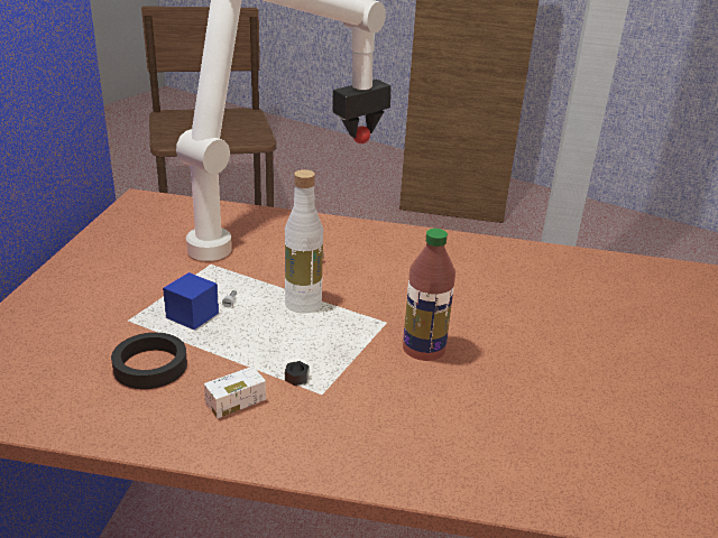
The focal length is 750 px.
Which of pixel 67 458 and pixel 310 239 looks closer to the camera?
pixel 67 458

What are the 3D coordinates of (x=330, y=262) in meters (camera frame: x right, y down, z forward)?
(-0.052, -0.011, 1.356)

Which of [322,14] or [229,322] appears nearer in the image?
[229,322]

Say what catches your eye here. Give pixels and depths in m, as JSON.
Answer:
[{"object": "cube", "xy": [191, 300], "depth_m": 1.131}, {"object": "nut", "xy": [296, 372], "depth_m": 1.078}, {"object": "bottle", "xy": [303, 249], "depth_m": 1.152}]

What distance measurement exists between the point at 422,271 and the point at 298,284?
22.8 cm

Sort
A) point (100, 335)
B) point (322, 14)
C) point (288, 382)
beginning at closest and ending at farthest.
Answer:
1. point (288, 382)
2. point (100, 335)
3. point (322, 14)

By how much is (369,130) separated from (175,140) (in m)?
1.26

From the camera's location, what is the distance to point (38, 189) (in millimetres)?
1333

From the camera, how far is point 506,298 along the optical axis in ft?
4.19

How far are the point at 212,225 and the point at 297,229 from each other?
0.24 metres

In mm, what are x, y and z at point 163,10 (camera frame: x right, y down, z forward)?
(-711, -941, 2754)

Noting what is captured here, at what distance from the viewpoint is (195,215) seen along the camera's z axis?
1.32 m

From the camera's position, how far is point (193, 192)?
1295mm

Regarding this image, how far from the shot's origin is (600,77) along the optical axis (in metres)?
2.08

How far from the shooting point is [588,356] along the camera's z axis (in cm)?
114.2

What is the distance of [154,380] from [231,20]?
22.57 inches

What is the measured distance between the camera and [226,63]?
47.74 inches

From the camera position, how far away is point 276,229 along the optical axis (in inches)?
57.44
